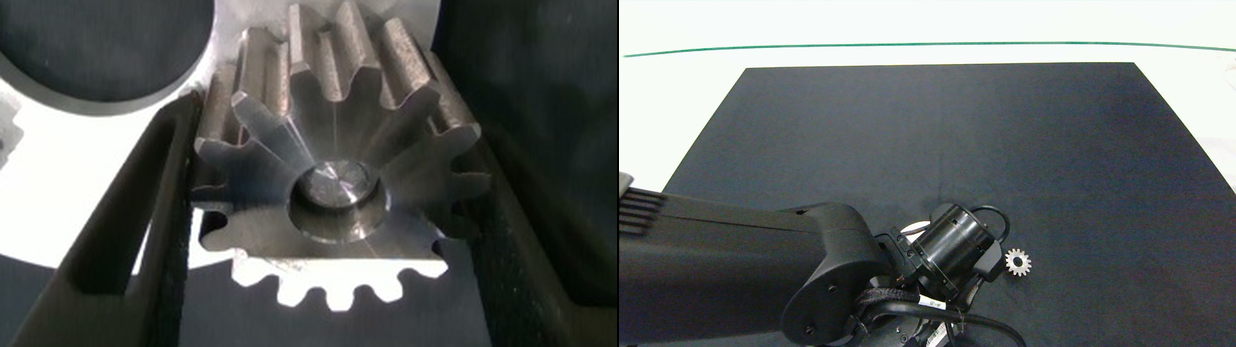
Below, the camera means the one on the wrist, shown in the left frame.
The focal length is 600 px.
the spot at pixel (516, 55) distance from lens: 13.7 cm
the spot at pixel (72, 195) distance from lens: 13.6 cm
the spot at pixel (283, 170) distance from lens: 9.7 cm
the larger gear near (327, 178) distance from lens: 10.5 cm
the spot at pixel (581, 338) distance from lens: 7.7 cm
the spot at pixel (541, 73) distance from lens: 14.0 cm
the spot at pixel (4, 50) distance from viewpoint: 12.5 cm
